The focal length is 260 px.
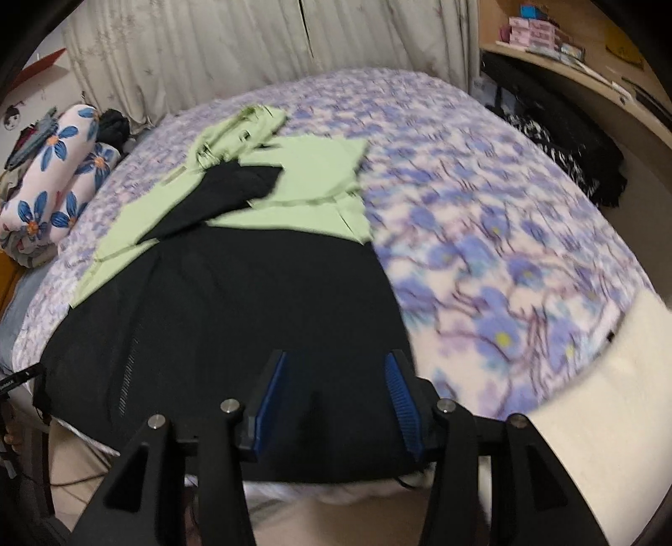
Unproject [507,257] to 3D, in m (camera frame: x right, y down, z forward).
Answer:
(0.185, -0.034, 0.232)

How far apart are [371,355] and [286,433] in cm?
8.5

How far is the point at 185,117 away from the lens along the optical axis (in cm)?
91.1

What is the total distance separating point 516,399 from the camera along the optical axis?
144mm

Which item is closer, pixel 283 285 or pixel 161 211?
pixel 283 285

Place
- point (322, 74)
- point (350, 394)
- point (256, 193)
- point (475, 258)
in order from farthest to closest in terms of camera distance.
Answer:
point (322, 74) → point (256, 193) → point (475, 258) → point (350, 394)

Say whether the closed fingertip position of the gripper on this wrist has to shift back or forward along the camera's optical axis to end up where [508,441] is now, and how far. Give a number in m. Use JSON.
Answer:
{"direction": "back", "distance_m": 0.073}

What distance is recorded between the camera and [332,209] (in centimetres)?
31.3

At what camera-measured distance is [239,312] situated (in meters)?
0.23

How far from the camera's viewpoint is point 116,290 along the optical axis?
11.35 inches

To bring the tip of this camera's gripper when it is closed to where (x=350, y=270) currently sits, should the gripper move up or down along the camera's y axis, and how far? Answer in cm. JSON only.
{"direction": "up", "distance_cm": 5.4}

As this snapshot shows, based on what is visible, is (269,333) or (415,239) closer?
(269,333)

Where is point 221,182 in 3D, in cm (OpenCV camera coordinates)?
(-21.1, -19.5, 40.5)

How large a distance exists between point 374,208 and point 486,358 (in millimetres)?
235

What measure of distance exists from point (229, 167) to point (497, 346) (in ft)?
1.72

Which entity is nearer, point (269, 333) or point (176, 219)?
point (269, 333)

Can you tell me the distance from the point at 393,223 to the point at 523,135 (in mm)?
497

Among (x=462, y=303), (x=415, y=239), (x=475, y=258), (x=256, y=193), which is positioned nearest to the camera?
(x=462, y=303)

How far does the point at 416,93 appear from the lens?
63.6cm

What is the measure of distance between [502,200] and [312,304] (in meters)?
0.31

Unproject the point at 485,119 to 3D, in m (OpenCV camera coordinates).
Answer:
(0.388, -0.442, 0.478)

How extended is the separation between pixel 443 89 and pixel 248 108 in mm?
682

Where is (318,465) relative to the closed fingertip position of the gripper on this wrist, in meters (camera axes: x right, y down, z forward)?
(-0.014, 0.083, 0.015)

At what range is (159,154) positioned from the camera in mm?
660

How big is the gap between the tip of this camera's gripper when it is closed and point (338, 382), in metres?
0.06

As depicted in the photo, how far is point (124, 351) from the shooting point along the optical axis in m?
0.21

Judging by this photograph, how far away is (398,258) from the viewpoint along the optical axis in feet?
0.85
